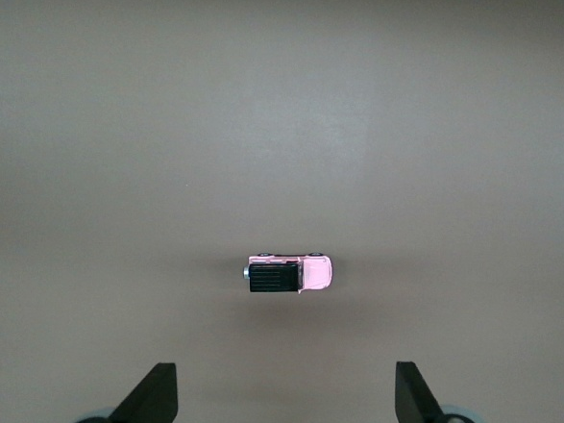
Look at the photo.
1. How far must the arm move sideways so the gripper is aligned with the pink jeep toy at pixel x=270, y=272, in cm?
Left by 4.8 centimetres.
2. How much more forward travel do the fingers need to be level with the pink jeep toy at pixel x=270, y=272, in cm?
Approx. 37.2 centimetres.
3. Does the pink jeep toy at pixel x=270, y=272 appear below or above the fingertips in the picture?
Above.
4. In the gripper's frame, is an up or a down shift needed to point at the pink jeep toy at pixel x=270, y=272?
Down.
